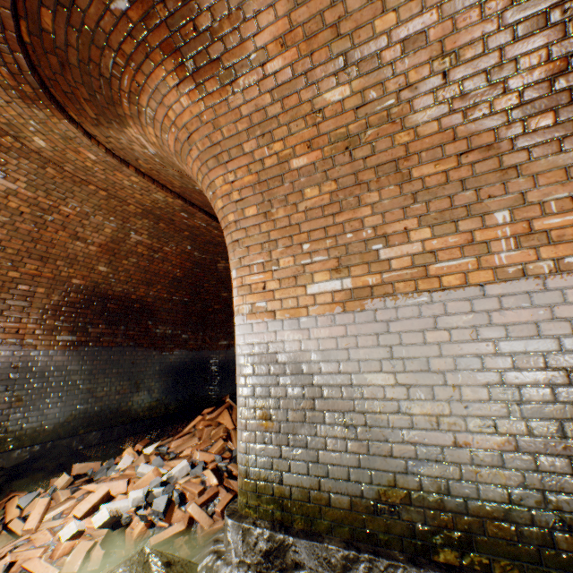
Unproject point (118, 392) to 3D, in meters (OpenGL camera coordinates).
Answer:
(-3.69, -2.33, -6.29)

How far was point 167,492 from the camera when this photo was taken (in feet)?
9.32

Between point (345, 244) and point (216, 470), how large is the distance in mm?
2827

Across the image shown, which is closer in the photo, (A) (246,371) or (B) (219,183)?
(A) (246,371)

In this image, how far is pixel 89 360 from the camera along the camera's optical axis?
585cm

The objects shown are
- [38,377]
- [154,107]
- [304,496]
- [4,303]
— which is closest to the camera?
[304,496]

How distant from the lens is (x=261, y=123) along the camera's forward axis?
250 cm

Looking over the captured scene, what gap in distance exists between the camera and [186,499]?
2836 mm

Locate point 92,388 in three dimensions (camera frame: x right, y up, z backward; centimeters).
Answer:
(-395, -207, -584)

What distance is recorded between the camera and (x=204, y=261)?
7.70 metres

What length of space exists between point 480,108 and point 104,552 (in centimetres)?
450

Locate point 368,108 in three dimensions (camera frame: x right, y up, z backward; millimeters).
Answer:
(625, 1356, -2186)

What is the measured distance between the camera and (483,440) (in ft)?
5.74

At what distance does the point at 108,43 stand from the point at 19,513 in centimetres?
453

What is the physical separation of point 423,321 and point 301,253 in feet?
3.64

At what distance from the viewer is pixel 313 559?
1949mm

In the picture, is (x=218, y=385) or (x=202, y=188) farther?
(x=218, y=385)

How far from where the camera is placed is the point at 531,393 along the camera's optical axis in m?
1.69

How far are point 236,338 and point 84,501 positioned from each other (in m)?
2.32

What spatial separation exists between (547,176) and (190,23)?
9.20ft

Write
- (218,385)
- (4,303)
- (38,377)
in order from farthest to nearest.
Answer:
(218,385) → (38,377) → (4,303)

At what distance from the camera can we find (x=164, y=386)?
24.1 feet

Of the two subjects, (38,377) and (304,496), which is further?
(38,377)
